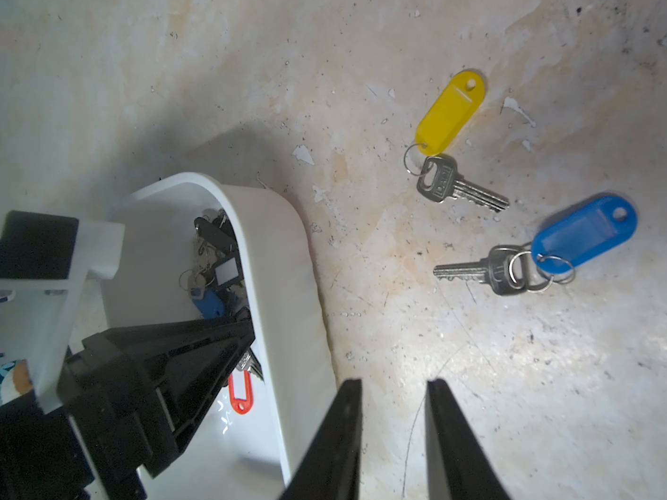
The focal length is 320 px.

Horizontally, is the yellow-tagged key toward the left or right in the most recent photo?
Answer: right
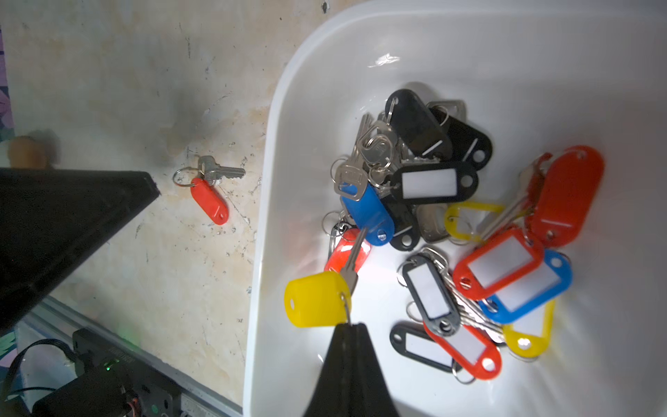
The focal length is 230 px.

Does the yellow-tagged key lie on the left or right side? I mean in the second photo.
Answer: right
